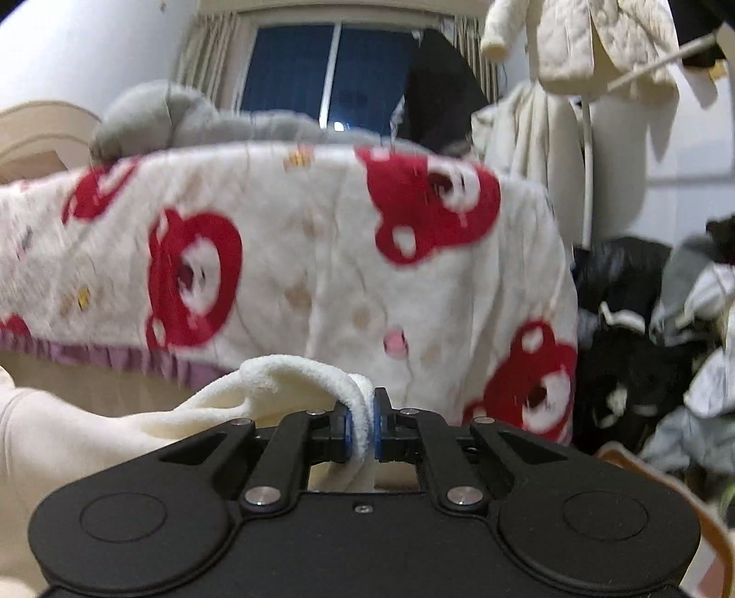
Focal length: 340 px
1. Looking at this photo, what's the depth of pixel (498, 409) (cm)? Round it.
53 centimetres
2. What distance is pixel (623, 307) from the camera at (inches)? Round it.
22 inches
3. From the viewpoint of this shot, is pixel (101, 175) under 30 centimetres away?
nope
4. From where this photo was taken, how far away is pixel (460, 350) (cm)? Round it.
50 centimetres
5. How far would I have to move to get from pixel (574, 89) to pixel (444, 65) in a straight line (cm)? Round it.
156 centimetres
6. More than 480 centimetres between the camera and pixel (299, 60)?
nope
